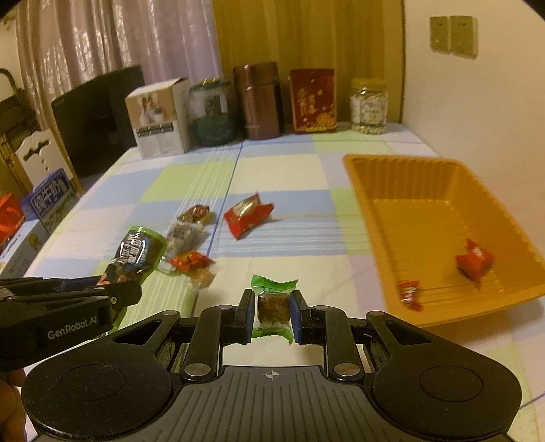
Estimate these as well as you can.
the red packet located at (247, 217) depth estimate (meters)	0.337
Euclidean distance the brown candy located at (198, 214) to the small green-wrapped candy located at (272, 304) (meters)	0.261
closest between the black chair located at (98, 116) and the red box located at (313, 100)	red box
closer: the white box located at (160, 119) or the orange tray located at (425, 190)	orange tray
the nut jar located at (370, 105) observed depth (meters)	0.527
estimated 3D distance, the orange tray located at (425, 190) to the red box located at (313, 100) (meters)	0.346
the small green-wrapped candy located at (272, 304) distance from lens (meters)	0.135
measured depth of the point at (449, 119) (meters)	0.407
